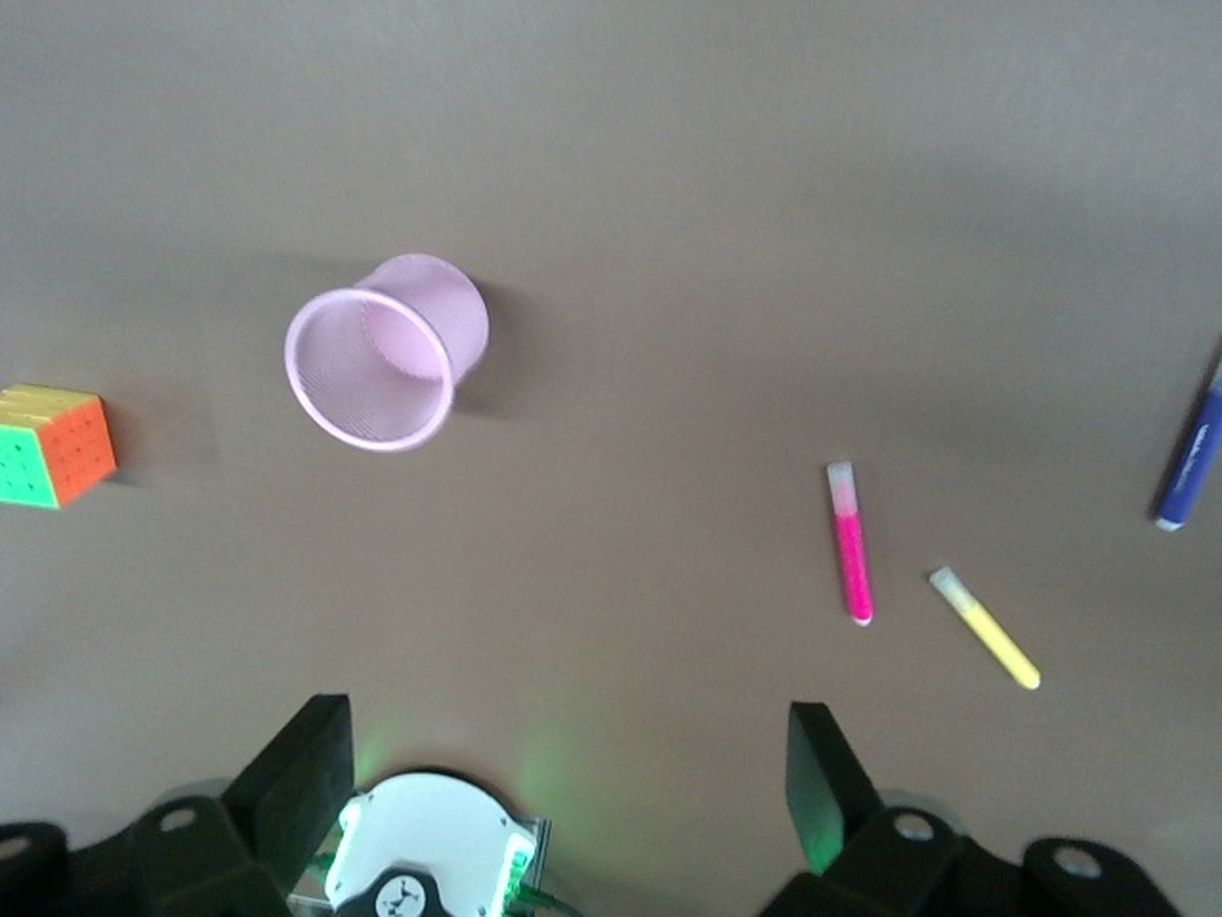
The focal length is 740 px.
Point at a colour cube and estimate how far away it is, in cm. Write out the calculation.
Pixel: (54, 446)
Edge pixels: (58, 390), (58, 507)
Size in pixels = 507 - 390 = 117 px
Physical size ≈ 8.3 cm
Distance = focal length · physical size / size in pixels = 740 · 8.3 / 117 = 52.5 cm
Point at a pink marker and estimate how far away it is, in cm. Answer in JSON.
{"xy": [850, 545], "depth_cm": 51.1}
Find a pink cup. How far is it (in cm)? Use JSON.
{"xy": [382, 354], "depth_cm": 47.9}
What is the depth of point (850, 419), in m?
0.48
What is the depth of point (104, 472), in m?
0.53
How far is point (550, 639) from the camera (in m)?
0.59
